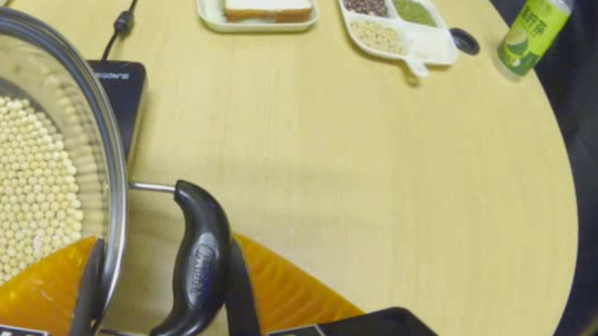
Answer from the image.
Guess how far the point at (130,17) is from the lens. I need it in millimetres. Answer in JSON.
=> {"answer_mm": 350}
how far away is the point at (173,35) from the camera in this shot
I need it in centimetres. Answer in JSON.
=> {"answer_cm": 37.4}
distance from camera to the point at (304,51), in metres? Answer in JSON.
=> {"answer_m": 0.402}
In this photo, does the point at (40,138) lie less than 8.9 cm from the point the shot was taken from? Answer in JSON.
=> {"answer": false}
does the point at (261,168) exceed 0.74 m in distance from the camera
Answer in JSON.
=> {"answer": false}
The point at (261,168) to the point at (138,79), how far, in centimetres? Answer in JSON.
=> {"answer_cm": 14.1}
